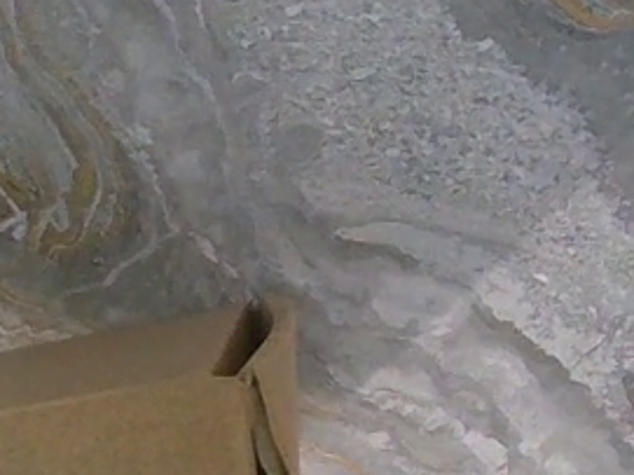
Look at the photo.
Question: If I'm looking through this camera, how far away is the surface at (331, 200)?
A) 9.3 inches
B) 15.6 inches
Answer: A)

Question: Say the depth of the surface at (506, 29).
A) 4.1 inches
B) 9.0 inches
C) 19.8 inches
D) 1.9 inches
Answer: B)

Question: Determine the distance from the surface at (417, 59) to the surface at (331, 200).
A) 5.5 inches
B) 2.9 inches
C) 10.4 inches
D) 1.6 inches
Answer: D)

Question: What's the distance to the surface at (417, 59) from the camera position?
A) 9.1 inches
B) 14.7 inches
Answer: A)

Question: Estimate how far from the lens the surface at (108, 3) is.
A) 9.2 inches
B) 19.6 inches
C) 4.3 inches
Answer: A)

